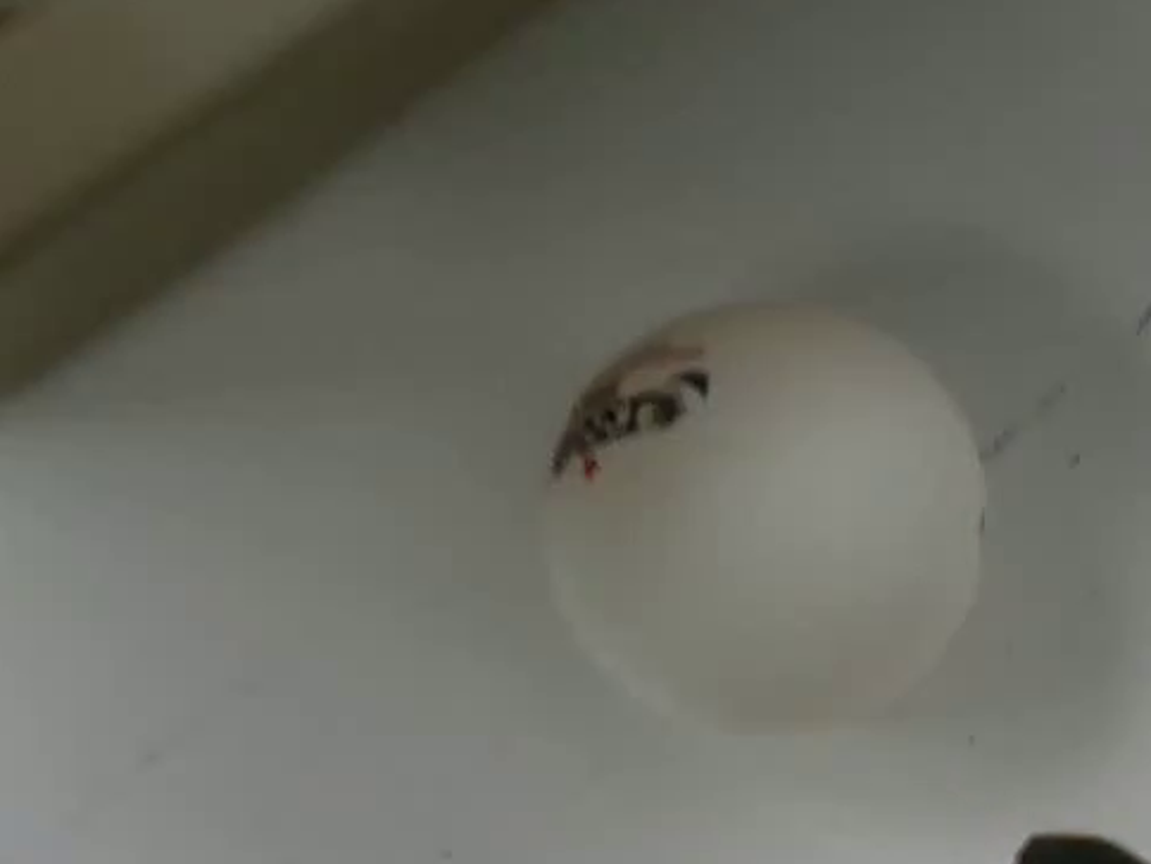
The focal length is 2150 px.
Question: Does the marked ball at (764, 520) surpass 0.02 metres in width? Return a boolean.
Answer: true

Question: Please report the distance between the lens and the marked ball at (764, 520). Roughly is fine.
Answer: ~0.19 metres

